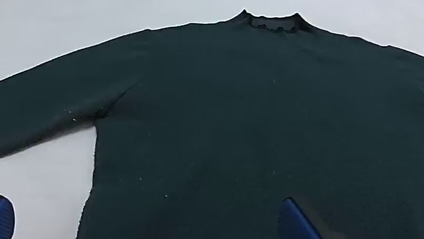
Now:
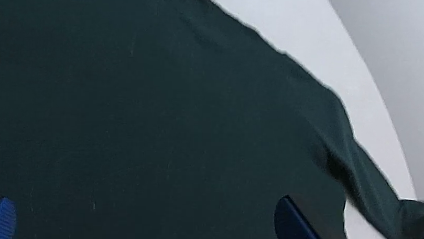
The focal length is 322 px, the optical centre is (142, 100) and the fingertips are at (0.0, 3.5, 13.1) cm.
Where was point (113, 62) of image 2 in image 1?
[263, 92]
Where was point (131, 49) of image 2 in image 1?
[272, 80]
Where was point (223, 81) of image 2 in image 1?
[342, 82]
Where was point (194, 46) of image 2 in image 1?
[315, 65]
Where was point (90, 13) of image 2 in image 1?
[238, 66]
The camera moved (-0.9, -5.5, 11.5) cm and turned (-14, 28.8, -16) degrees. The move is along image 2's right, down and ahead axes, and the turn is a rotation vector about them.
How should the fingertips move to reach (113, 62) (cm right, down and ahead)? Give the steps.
In image 1: (263, 92)
Lens distortion: too large to triangulate
Depth ≈ 23.8 cm
Right of the camera = (x - centre x) * depth / focal length = (113 - 142) * 23.8 / 322 = -2.1 cm
Down from the camera = (y - centre y) * depth / focal length = (62 - 100) * 23.8 / 322 = -2.8 cm
Offset = (right, down, depth) - fingertips = (-2.1, -2.8, 23.8) - (0.0, 3.5, 13.1) = (-2.1, -6.3, 10.7) cm
Between the fingers? no
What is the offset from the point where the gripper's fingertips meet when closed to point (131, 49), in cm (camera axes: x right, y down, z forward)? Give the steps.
In image 1: (272, 80)
Lens distortion: too large to triangulate
Depth ≈ 25.7 cm
Right of the camera = (x - centre x) * depth / focal length = (131 - 142) * 25.7 / 322 = -0.9 cm
Down from the camera = (y - centre y) * depth / focal length = (49 - 100) * 25.7 / 322 = -4.1 cm
Offset = (right, down, depth) - fingertips = (-0.9, -4.1, 25.7) - (0.0, 3.5, 13.1) = (-0.9, -7.6, 12.6) cm
Between the fingers? no
